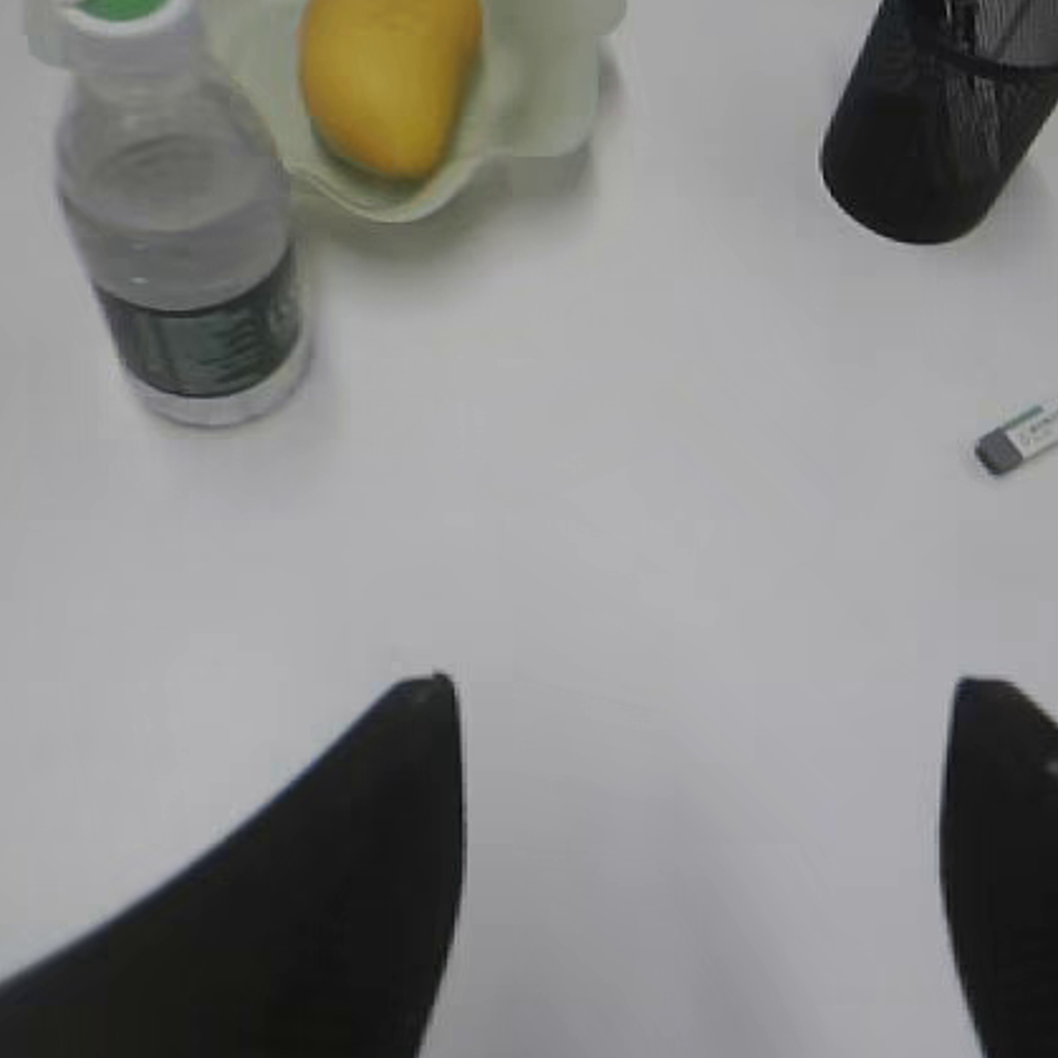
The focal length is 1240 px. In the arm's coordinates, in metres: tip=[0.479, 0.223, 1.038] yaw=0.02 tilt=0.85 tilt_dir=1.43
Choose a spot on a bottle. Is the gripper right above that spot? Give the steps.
Bottle: at (172, 178)
Where the gripper would land: (505, 967)
Offset right in the picture ≈ -0.105 m
Offset up in the picture ≈ 0.174 m
Picture right, in the arm's axes = (cos(yaw), sin(yaw)) = (cos(0.02), sin(0.02)) = (1.000, 0.020)
Picture up, in the arm's axes = (-sin(yaw), cos(yaw)) = (-0.020, 1.000)
Move = offset right × picture right + offset up × picture up = -0.105 × (1.000, 0.020) + 0.174 × (-0.020, 1.000) = (-0.108, 0.172) m
New position = tip + move = (0.479, 0.223) + (-0.108, 0.172) = (0.371, 0.395) m
Distance to move = √((-0.108)² + 0.172²) = 0.203 m
Lined up (within 0.02 m)? 0.203 ≥ 0.02, so no
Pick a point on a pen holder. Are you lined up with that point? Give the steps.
Pen holder: at (958, 82)
Where the gripper would land: (505, 967)
Offset right in the picture ≈ 0.134 m
Offset up in the picture ≈ 0.287 m
Picture right, in the arm's axes = (cos(yaw), sin(yaw)) = (cos(0.02), sin(0.02)) = (1.000, 0.020)
Picture up, in the arm's axes = (-sin(yaw), cos(yaw)) = (-0.020, 1.000)
Move = offset right × picture right + offset up × picture up = 0.134 × (1.000, 0.020) + 0.287 × (-0.020, 1.000) = (0.128, 0.290) m
New position = tip + move = (0.479, 0.223) + (0.128, 0.290) = (0.607, 0.513) m
Distance to move = √(0.128² + 0.290²) = 0.317 m
Lined up (within 0.02 m)? 0.317 ≥ 0.02, so no
